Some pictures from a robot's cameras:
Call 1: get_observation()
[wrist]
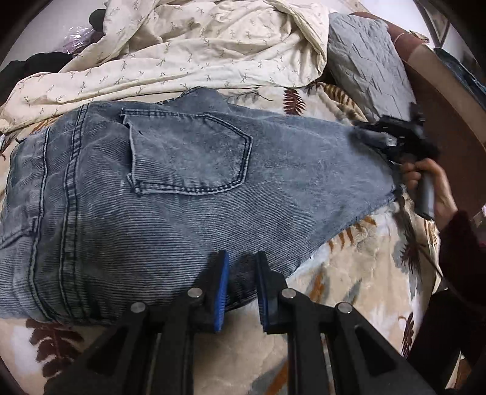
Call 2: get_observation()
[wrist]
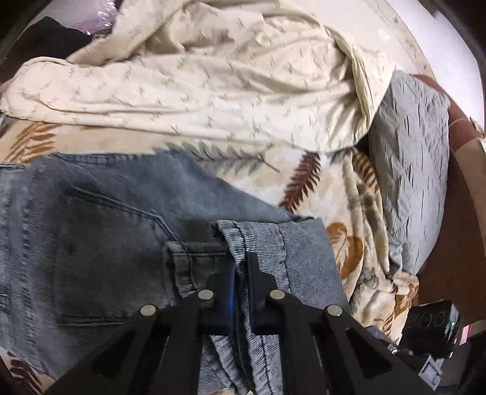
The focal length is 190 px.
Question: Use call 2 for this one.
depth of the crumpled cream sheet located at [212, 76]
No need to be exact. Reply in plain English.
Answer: Roughly 10 inches from the viewpoint.

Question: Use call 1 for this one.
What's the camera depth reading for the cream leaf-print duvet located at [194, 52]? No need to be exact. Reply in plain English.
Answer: Close to 11 inches.

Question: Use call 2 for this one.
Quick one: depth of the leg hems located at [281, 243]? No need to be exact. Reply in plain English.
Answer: Around 6 inches.

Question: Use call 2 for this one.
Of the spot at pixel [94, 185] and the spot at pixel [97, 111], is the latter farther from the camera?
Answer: Yes

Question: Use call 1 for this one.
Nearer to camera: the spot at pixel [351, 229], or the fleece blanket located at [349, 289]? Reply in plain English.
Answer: The fleece blanket located at [349, 289] is closer.

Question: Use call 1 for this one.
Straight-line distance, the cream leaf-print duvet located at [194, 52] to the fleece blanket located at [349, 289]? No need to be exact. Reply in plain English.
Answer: My estimate is 18 inches.

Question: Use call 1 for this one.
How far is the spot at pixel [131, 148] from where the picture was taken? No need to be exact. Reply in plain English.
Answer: Roughly 4 inches from the viewpoint.

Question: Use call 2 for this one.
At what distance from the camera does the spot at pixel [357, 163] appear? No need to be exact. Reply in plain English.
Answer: 16 inches from the camera.

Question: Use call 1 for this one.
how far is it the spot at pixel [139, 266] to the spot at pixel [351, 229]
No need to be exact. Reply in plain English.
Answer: Approximately 7 inches.

